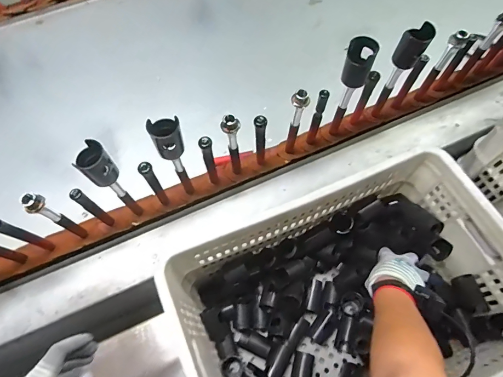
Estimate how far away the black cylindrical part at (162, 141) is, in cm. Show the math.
Edge pixels: (163, 118), (172, 160)
Actual span ≈ 6.1 cm
Apparent span = sqrt((172 - 163)^2 + (160 - 118)^2) = 43 px
Focal length ≈ 340 px
Distance from the camera = focal length * actual span / apparent span = 340 * 6.1 / 43 = 48.2 cm
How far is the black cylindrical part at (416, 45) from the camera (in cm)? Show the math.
Edge pixels: (428, 21), (396, 67)
Actual span ≈ 8.8 cm
Apparent span = sqrt((428 - 396)^2 + (67 - 21)^2) = 56 px
Distance from the camera = focal length * actual span / apparent span = 340 * 8.8 / 56 = 53.4 cm
